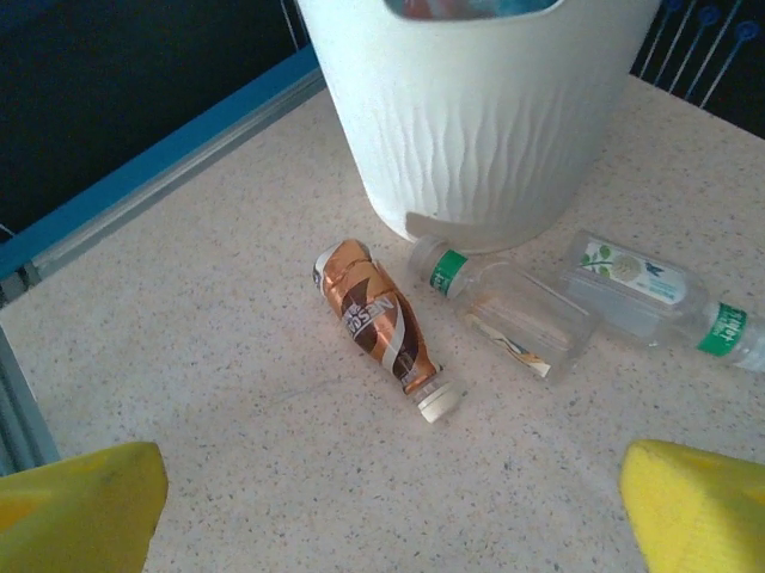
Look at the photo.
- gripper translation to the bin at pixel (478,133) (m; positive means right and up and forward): 0.058, 0.031, 0.245
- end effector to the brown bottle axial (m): 0.249
